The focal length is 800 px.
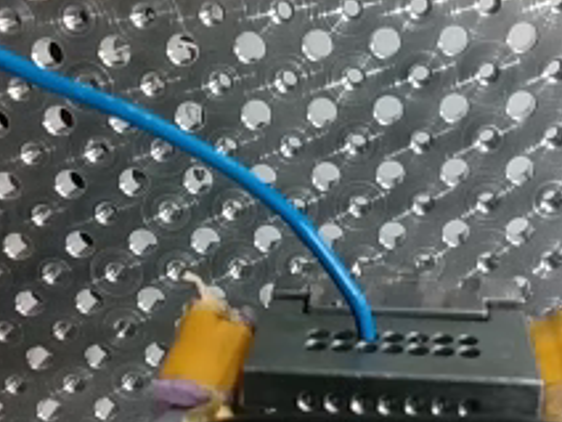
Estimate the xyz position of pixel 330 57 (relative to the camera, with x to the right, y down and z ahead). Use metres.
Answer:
(0.014, -0.044, 0.230)

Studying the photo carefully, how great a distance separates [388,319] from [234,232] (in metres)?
0.127

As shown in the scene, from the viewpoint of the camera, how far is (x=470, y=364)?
0.369 ft

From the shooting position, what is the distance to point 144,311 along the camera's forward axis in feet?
0.861

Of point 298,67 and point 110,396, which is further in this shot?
point 110,396

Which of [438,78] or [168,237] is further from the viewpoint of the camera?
[168,237]

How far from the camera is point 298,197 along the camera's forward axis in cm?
24.5

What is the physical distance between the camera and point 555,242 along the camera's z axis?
23.6 cm

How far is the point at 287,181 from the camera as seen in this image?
24.4cm

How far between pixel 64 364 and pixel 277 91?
0.117m

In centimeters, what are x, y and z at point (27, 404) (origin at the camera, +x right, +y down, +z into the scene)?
(-8.4, 6.5, 28.3)

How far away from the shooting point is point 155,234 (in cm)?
25.2

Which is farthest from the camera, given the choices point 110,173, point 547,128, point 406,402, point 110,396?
point 110,396

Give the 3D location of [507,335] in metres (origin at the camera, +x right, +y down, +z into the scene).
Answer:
(0.034, 0.019, 0.118)

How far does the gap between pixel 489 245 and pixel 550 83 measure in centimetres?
5.2

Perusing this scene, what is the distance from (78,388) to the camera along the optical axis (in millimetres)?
277

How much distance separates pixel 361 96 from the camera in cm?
23.2

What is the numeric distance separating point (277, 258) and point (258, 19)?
7.2 centimetres

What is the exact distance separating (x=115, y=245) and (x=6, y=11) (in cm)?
7.4

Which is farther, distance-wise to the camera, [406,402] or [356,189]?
[356,189]

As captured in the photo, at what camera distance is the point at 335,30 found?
227 mm

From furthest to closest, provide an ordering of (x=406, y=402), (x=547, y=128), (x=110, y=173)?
(x=110, y=173) > (x=547, y=128) > (x=406, y=402)

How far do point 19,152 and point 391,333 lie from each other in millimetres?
163
